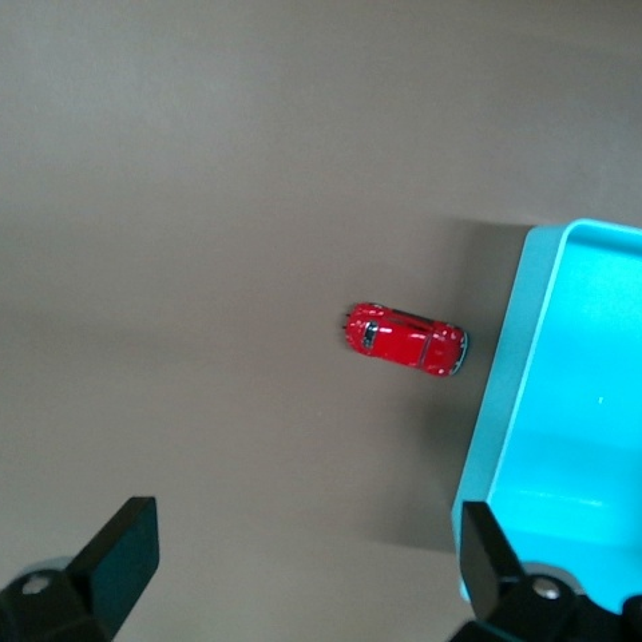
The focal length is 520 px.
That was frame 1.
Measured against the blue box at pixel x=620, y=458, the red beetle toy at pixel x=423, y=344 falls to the left in the image.
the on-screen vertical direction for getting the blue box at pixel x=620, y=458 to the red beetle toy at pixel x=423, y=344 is up
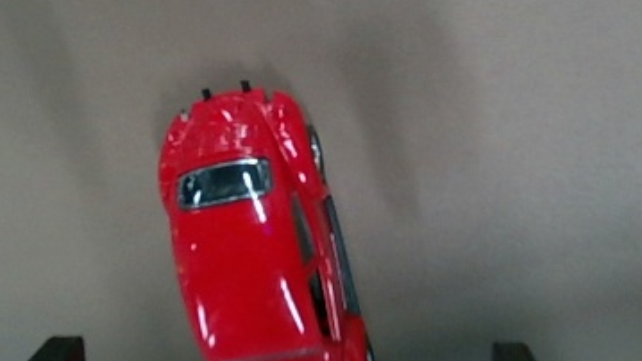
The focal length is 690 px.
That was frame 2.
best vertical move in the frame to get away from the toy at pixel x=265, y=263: down
